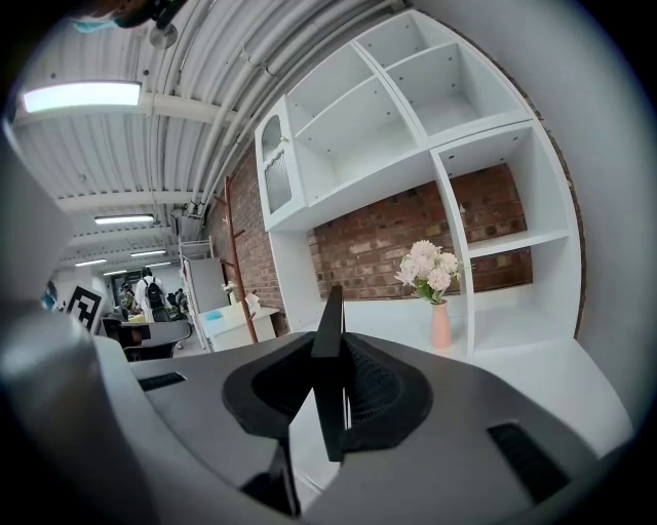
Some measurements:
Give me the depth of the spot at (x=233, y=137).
approximately 128.6 centimeters
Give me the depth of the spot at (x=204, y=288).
approximately 198.0 centimeters
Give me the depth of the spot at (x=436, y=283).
approximately 27.0 centimeters
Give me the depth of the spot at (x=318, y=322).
approximately 78.4 centimeters
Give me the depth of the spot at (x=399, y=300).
approximately 60.5 centimeters
